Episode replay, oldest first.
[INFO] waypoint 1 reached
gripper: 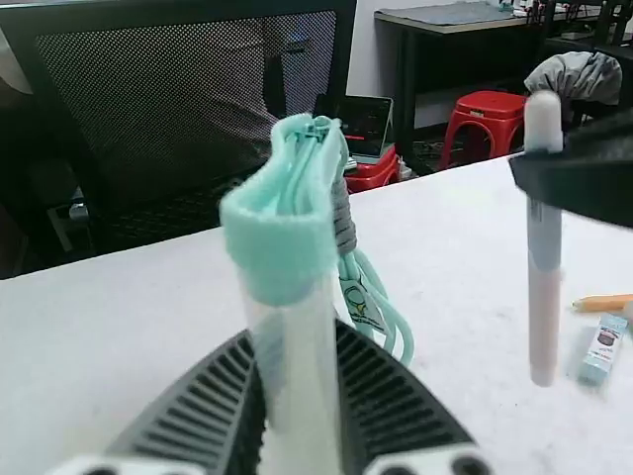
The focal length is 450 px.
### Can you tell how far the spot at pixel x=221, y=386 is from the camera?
About 96 millimeters.

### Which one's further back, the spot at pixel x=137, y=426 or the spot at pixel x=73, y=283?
The spot at pixel x=73, y=283.

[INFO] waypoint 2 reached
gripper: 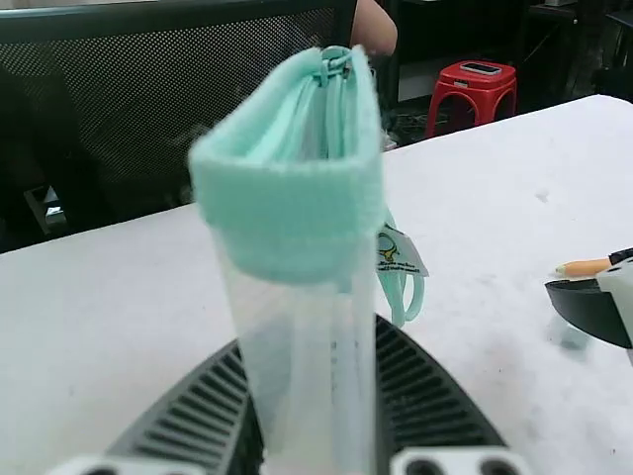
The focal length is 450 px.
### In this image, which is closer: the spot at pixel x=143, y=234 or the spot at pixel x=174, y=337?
The spot at pixel x=174, y=337.

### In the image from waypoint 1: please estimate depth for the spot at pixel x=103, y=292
About 427 millimeters.

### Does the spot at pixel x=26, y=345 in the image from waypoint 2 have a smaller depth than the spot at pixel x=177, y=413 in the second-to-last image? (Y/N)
N.

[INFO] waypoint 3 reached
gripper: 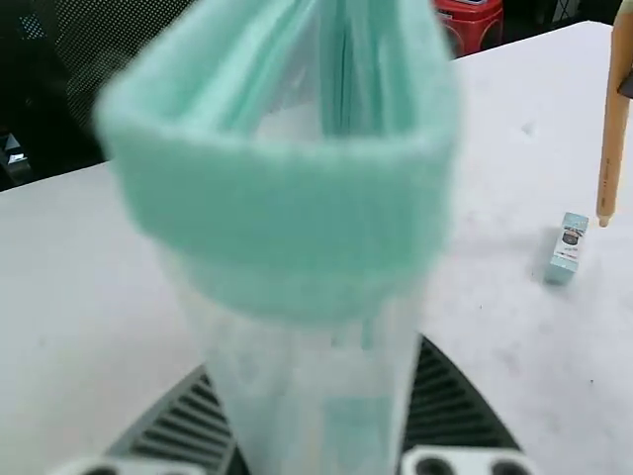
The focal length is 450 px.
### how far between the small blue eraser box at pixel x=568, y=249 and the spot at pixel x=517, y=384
About 102 millimeters.

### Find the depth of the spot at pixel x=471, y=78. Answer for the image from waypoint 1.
About 2414 millimeters.

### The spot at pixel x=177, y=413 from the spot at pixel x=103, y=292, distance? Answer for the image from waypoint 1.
About 381 millimeters.

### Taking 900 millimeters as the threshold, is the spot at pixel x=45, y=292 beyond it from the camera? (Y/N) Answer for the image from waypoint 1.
N.

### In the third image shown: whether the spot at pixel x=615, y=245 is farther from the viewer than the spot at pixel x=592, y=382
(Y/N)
Y.

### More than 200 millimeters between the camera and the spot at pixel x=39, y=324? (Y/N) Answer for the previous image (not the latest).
Y.

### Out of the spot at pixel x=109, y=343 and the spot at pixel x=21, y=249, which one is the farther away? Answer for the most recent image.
The spot at pixel x=21, y=249.

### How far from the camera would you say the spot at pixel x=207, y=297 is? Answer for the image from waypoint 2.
About 366 millimeters.

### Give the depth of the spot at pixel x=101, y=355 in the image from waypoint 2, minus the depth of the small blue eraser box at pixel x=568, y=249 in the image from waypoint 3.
45 millimeters.

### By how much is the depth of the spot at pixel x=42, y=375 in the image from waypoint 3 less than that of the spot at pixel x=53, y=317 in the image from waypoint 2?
96 millimeters.

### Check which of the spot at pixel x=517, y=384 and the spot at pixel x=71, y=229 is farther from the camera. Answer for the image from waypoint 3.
The spot at pixel x=71, y=229.

